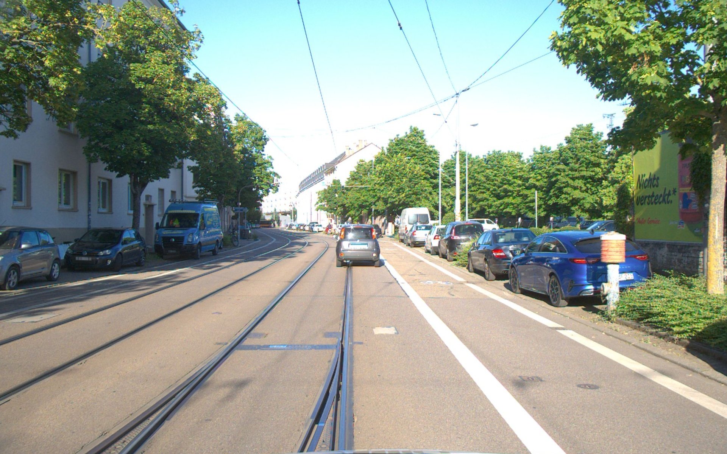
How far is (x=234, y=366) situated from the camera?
6.77 metres

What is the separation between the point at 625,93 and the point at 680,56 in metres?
0.85

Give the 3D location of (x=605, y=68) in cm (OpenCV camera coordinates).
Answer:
(345, -215, 892)

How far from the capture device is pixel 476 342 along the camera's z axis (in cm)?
844

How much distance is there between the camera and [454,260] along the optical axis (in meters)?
27.0

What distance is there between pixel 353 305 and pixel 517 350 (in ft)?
15.7

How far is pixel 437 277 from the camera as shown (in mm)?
18828

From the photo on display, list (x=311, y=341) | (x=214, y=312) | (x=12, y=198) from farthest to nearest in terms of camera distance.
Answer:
(x=12, y=198) > (x=214, y=312) > (x=311, y=341)

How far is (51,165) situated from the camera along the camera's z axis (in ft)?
80.7

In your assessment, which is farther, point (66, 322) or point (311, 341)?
point (66, 322)

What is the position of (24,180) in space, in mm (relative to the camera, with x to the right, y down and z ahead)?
(-12944, -1538, 22971)

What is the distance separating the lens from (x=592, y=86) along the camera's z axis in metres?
10.7

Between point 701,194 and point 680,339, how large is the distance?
231 inches

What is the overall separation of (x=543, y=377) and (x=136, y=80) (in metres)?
21.8

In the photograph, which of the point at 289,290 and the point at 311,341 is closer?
the point at 311,341

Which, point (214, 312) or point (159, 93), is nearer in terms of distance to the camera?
point (214, 312)

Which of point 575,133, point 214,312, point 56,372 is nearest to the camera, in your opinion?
point 56,372

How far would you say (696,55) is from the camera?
8.54 m

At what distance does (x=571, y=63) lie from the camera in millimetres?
8483

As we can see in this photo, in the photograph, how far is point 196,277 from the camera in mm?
18412

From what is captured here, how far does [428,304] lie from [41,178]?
18.3 metres

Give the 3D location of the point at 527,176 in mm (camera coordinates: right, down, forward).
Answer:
(20320, -5673, 78500)

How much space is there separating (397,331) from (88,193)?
76.0 ft
